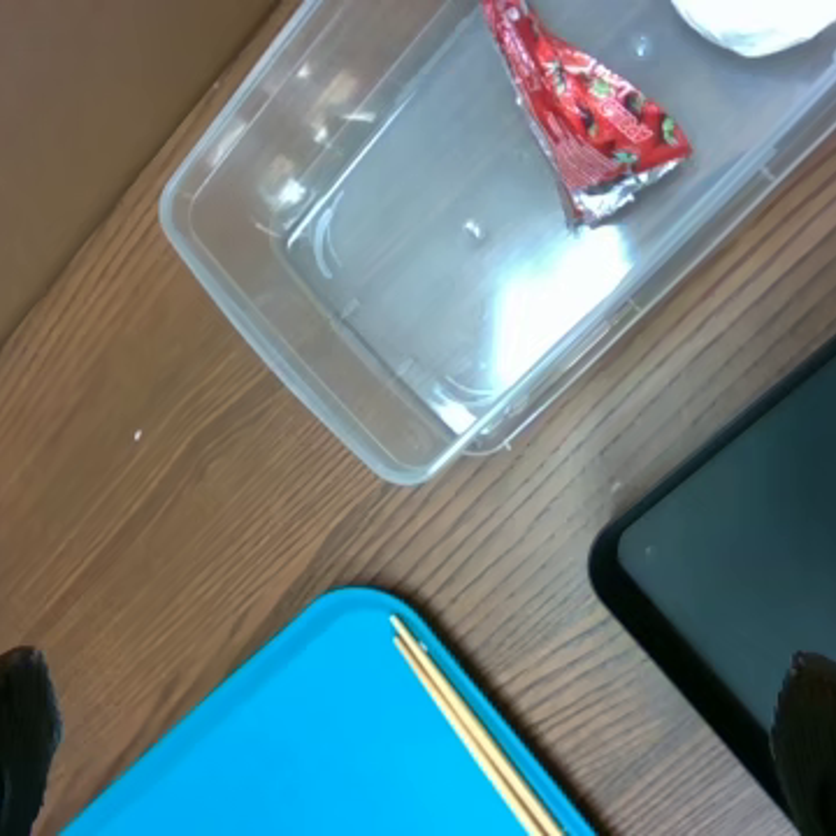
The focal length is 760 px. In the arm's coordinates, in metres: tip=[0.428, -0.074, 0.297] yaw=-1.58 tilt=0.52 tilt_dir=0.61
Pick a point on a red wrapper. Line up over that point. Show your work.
Red wrapper: pixel (611, 138)
Going straight down, the gripper lands at: (604, 473)
Error right in the image ≈ 0.005 m
Error up in the image ≈ 0.167 m
Image right, in the arm's axes = (cos(yaw), sin(yaw)) = (cos(-1.58), sin(-1.58)) = (-0.009, -1.000)
Image up, in the arm's axes = (-sin(yaw), cos(yaw)) = (1.000, -0.009)
Move = error right × image right + error up × image up = 0.005 × (-0.009, -1.000) + 0.167 × (1.000, -0.009) = (0.167, -0.007) m
New position = tip + move = (0.428, -0.074) + (0.167, -0.007) = (0.595, -0.081) m
Length of the move = √(0.167² + (-0.007)²) = 0.167 m
Lined up before moving (within 0.02 m)? 0.167 ≥ 0.02, so no
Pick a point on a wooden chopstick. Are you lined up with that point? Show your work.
Wooden chopstick: pixel (498, 767)
Going straight down, the gripper lands at: (604, 473)
Error right in the image ≈ -0.054 m
Error up in the image ≈ -0.160 m
Image right, in the arm's axes = (cos(yaw), sin(yaw)) = (cos(-1.58), sin(-1.58)) = (-0.009, -1.000)
Image up, in the arm's axes = (-sin(yaw), cos(yaw)) = (1.000, -0.009)
Move = error right × image right + error up × image up = -0.054 × (-0.009, -1.000) + (-0.160) × (1.000, -0.009) = (-0.160, 0.055) m
New position = tip + move = (0.428, -0.074) + (-0.160, 0.055) = (0.268, -0.019) m
Length of the move = √((-0.160)² + 0.055²) = 0.169 m
Lined up (within 0.02 m)? 0.169 ≥ 0.02, so no
